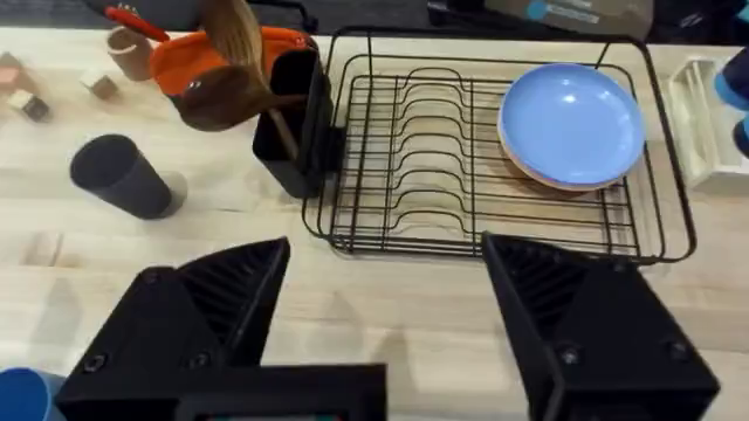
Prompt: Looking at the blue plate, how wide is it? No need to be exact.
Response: 7 inches

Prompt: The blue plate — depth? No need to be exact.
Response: 22 inches

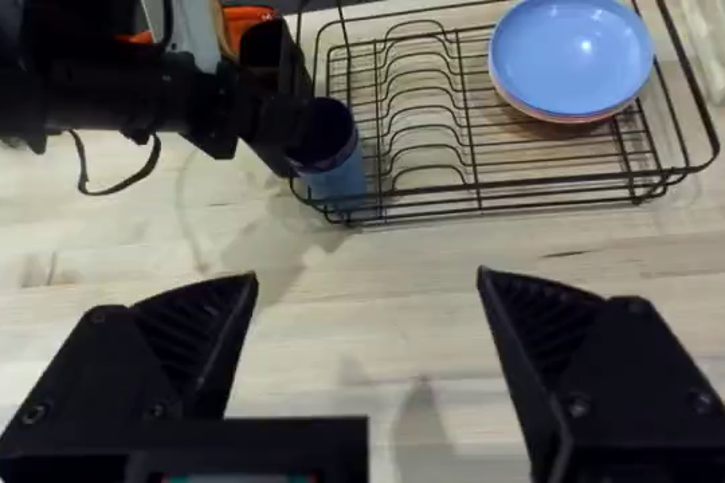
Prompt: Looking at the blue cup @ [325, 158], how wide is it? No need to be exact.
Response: 3 inches

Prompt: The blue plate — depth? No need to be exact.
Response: 23 inches

